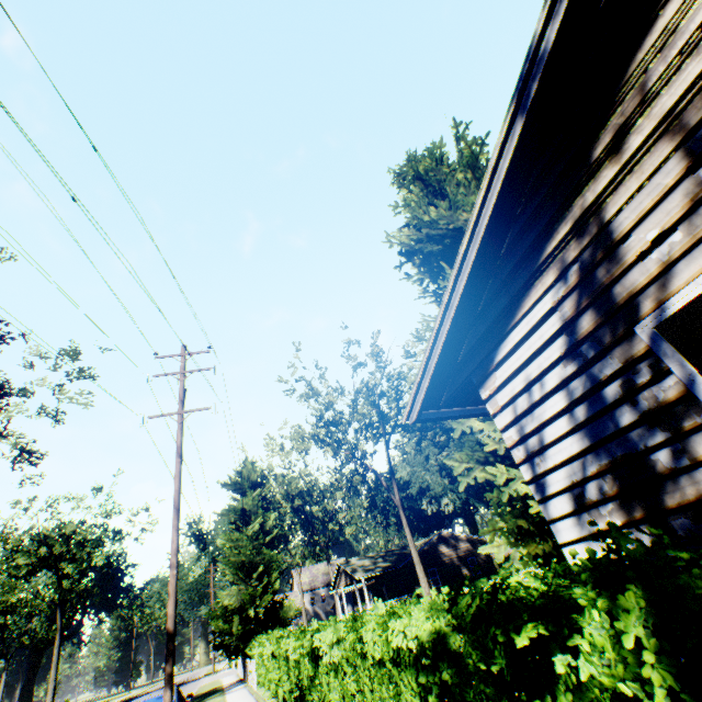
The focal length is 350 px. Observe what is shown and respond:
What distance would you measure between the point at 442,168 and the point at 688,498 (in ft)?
47.7

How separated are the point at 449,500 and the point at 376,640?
44947mm

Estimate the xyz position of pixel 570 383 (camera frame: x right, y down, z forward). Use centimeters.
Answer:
(238, 35, 379)

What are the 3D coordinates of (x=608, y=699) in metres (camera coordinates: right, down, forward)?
(1.40, 1.90, 1.92)

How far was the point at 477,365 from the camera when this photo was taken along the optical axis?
16.8ft

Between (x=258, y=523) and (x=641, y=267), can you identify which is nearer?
(x=641, y=267)

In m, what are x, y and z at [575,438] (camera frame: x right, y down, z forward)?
(2.40, 0.93, 3.76)

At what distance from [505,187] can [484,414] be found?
388 cm

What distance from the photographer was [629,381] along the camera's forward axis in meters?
3.27

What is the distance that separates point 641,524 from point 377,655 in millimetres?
4191

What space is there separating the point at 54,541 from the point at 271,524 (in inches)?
1122

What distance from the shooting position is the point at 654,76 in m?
3.05

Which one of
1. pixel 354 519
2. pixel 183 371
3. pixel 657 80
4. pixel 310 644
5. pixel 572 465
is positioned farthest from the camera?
pixel 354 519

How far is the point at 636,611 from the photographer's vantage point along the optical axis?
1599 millimetres

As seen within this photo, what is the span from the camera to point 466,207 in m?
14.0

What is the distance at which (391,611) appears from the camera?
4645mm

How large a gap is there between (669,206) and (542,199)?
1339mm

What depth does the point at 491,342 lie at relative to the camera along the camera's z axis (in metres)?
4.86

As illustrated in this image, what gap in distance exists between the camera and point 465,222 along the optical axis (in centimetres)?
1380

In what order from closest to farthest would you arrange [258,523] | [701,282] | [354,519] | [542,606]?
[542,606], [701,282], [258,523], [354,519]

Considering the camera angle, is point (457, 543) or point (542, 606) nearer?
point (542, 606)

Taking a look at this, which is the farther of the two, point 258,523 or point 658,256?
point 258,523

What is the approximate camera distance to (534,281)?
4.20 metres
